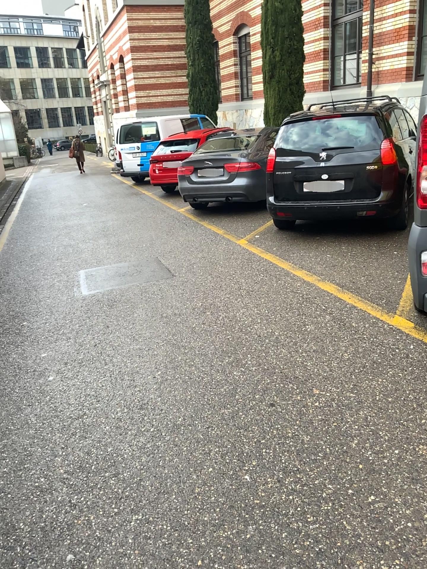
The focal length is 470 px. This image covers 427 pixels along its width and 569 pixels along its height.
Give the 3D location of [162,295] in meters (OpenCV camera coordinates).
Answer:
(-0.49, 0.17, 4.65)

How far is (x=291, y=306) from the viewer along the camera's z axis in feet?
13.3

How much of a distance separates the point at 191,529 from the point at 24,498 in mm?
835

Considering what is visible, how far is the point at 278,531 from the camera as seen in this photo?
1883 millimetres

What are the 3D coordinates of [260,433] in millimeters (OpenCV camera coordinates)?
(250, 813, 2477)

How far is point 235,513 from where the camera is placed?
6.50 ft

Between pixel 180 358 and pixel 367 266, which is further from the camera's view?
pixel 367 266

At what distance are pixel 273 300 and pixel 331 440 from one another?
196 cm

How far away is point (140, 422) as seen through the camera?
2674 mm

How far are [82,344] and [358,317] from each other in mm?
2190

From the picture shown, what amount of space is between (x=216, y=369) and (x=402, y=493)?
1442 mm

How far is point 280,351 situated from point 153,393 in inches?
37.2

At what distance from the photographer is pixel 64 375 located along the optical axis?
3.31 m

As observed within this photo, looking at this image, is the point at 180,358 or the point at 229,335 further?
the point at 229,335

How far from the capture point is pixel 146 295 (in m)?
4.70

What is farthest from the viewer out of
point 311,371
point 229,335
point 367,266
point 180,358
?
point 367,266

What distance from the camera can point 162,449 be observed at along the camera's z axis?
7.97 ft

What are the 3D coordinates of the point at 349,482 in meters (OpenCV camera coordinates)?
(0.60, 0.90, 2.09)

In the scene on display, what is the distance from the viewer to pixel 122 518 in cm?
202

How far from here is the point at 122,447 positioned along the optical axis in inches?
97.6

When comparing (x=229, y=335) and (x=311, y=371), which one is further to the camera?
(x=229, y=335)

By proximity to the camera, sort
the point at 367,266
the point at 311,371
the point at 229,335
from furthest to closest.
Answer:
the point at 367,266 → the point at 229,335 → the point at 311,371

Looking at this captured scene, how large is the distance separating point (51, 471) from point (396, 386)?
194 centimetres
